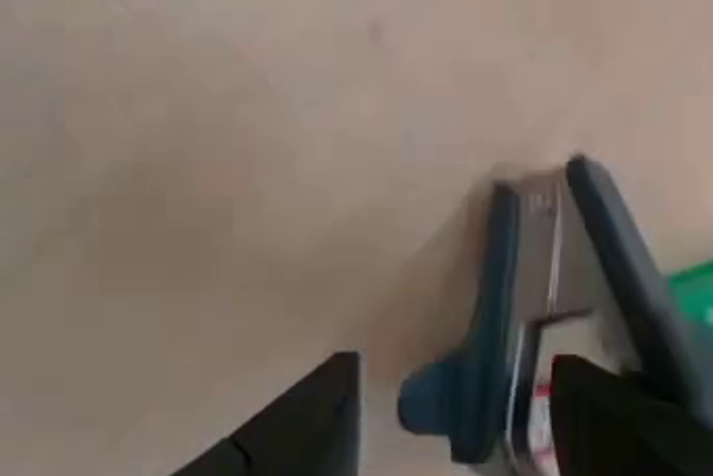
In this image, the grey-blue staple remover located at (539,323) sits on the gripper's right.
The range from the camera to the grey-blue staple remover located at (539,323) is 0.118m.
